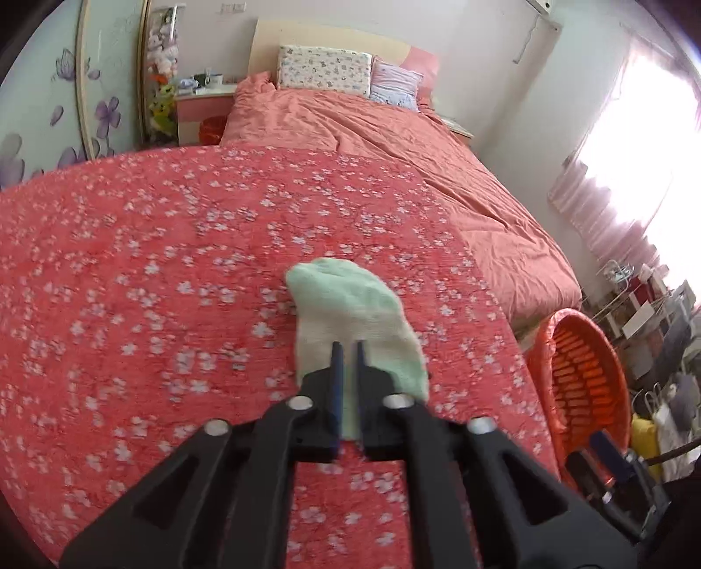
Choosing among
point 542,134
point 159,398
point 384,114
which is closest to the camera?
point 159,398

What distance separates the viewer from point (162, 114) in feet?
4.155

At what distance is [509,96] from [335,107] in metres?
2.169

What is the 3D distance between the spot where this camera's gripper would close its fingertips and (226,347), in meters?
0.078

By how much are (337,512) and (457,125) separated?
270.2 cm

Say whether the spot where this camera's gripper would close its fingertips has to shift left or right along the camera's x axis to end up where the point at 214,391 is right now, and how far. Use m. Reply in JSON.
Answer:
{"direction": "left", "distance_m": 0.077}

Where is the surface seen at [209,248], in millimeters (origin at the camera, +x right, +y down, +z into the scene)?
(-110, -30, 190)

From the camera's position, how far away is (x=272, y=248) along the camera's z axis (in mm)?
208

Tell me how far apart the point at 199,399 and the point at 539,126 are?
3091 mm

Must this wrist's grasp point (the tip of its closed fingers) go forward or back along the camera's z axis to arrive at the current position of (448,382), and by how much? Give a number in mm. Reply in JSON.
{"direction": "forward", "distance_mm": 45}

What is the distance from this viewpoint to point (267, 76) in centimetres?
131.4

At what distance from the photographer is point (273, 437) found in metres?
0.063

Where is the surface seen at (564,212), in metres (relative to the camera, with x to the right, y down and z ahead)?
(1.917, -0.663, 1.767)

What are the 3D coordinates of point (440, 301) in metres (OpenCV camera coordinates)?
(0.077, 0.013, 0.221)

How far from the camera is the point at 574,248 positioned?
1.764 m

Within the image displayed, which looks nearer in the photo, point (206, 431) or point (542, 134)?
point (206, 431)

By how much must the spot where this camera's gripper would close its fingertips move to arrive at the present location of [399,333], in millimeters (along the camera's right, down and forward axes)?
(27, -10, 13)

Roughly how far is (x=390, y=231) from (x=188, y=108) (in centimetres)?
181.3

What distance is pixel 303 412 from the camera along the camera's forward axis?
0.074 m

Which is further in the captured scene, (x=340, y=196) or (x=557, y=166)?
(x=557, y=166)

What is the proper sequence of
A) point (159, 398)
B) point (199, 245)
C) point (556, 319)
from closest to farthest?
point (159, 398)
point (199, 245)
point (556, 319)

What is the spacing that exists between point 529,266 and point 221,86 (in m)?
2.047

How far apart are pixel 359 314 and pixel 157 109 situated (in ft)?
7.037

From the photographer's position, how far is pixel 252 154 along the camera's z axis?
0.965ft

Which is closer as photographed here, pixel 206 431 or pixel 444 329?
pixel 206 431

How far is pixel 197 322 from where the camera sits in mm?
153

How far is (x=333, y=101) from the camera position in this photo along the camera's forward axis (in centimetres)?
134.1
